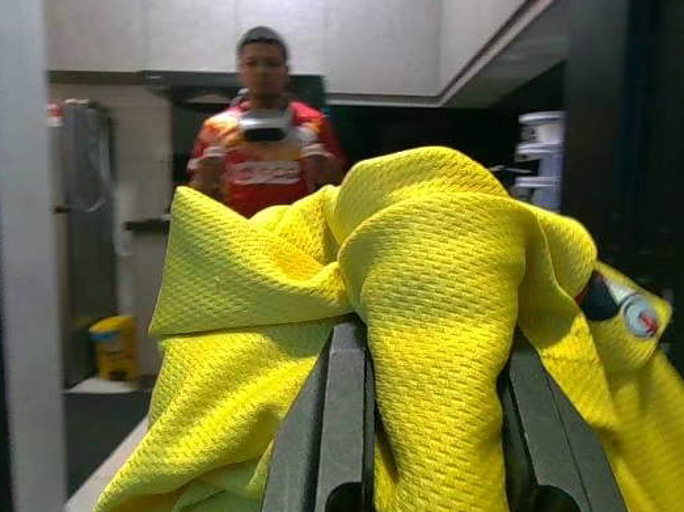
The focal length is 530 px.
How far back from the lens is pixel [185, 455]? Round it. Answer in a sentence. Its depth is about 4 in.
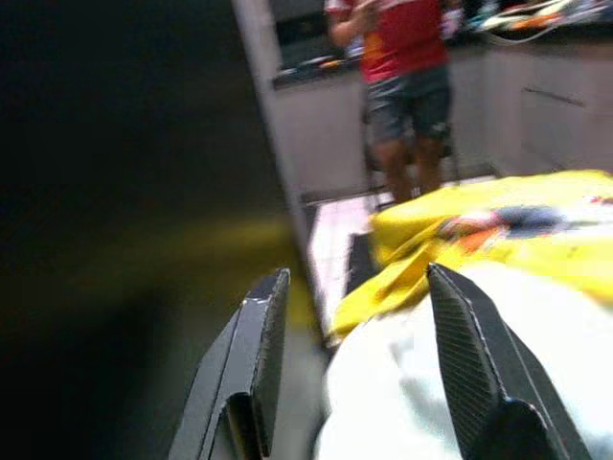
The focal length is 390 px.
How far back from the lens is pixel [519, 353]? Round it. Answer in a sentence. Its depth is about 3 in.
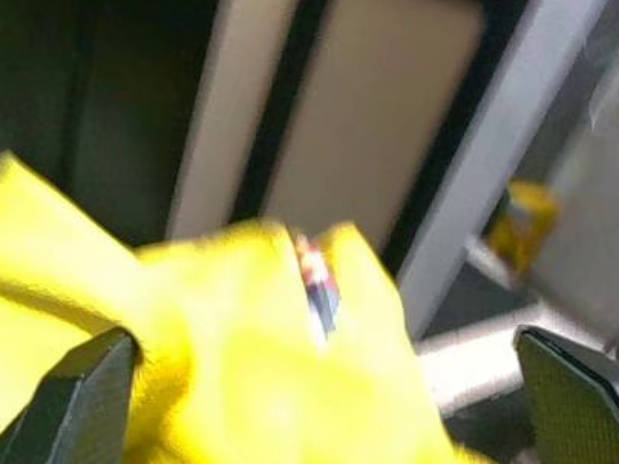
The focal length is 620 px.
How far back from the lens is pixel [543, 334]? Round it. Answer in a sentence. Its depth is about 4 in.
